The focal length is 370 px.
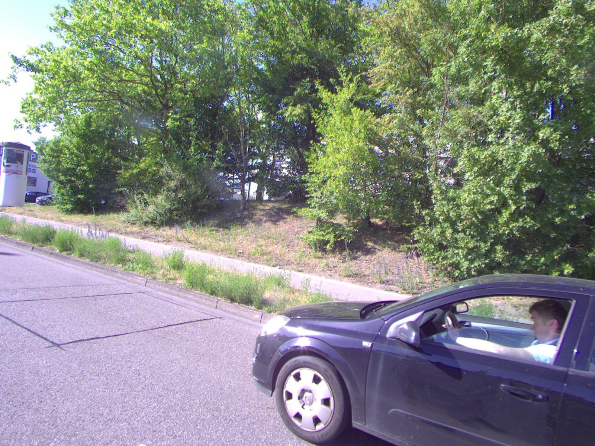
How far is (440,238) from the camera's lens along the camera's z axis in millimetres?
9269

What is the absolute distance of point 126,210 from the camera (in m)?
17.2

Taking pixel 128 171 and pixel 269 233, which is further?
pixel 128 171

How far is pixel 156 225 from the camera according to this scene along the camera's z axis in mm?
16390

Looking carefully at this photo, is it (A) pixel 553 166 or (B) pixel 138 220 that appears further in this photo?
(B) pixel 138 220

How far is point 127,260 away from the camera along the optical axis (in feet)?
29.5

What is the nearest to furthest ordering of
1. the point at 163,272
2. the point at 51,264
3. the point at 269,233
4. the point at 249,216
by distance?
the point at 163,272 < the point at 51,264 < the point at 269,233 < the point at 249,216

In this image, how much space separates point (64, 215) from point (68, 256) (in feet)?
40.6

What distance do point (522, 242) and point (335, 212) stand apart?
19.4 feet

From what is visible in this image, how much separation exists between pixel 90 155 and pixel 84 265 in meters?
12.2

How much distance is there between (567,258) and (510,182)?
110 inches

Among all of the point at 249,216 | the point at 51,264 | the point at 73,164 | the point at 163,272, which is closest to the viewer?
the point at 163,272

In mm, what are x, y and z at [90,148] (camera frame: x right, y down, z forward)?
(-10789, -3738, 19480)

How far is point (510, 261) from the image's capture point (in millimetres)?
8442

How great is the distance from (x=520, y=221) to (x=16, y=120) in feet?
67.8

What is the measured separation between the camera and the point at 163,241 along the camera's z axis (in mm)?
14020

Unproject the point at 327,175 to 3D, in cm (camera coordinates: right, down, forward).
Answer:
(89, -137, 1095)

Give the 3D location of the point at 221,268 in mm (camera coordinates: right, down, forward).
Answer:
(-1835, 1073, 8870)

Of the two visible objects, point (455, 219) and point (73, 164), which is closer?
point (455, 219)

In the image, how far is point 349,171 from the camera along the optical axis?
1051 cm

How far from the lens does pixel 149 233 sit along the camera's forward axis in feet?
50.0

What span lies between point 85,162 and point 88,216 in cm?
276

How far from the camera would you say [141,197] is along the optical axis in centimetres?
1687
